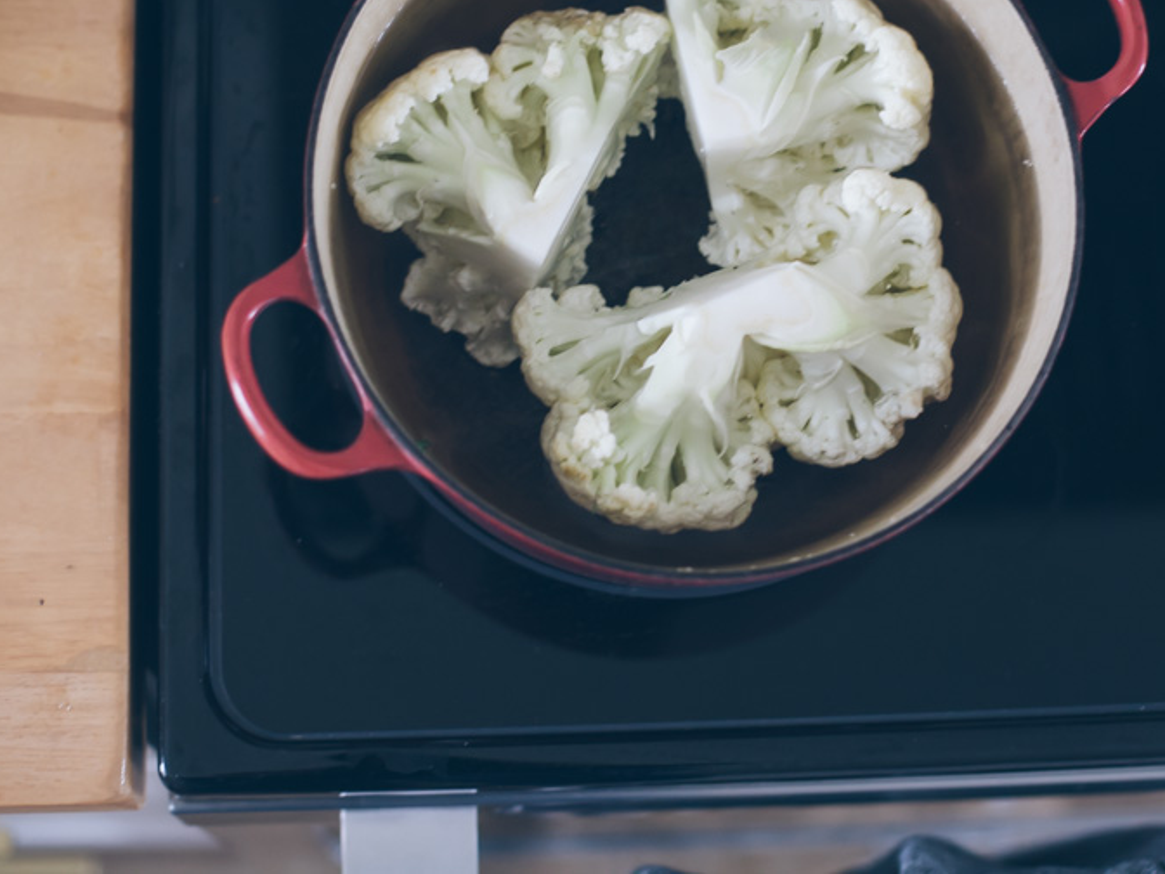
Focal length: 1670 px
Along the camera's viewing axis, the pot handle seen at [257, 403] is 544 mm out.
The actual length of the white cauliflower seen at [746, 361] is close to 154 mm.
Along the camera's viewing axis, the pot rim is 535 mm out.
